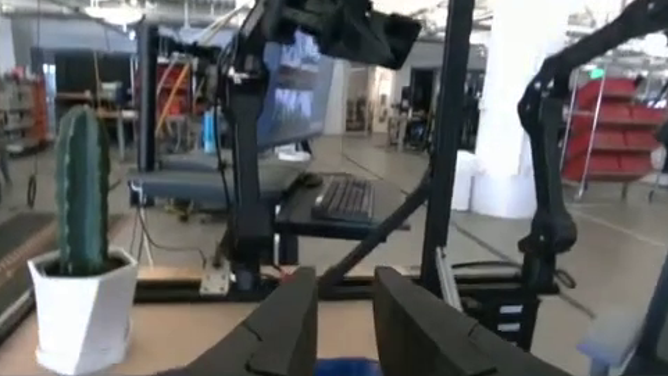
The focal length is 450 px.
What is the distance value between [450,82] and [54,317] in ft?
2.33

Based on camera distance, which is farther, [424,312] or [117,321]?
[117,321]

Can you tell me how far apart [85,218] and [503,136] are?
157.66 inches

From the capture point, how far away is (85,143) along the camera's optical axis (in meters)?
0.55

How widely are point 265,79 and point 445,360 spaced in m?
0.78

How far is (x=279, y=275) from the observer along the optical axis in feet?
2.94

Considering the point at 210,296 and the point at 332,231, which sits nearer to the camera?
the point at 210,296

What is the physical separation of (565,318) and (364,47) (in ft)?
8.83

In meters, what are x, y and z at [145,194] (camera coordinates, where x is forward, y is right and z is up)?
(1.198, -0.517, -0.019)

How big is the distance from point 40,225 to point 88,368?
3.47m

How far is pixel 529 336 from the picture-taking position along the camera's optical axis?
0.94m

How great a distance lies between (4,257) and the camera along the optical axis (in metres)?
2.79

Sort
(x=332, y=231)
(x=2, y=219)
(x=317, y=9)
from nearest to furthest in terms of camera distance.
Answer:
1. (x=317, y=9)
2. (x=332, y=231)
3. (x=2, y=219)

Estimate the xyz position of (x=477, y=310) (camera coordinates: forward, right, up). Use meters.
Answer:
(0.905, 0.283, -0.244)

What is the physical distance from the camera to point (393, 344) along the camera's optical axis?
0.278 ft

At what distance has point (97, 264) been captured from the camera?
0.59 m

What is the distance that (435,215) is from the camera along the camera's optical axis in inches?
33.84

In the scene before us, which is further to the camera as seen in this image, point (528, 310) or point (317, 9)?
point (528, 310)

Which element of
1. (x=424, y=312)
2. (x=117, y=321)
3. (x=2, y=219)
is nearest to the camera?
(x=424, y=312)

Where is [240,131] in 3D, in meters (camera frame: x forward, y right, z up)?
(0.779, -0.163, 0.099)

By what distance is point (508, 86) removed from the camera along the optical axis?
3997mm

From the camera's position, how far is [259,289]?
832mm

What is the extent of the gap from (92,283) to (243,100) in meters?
0.39
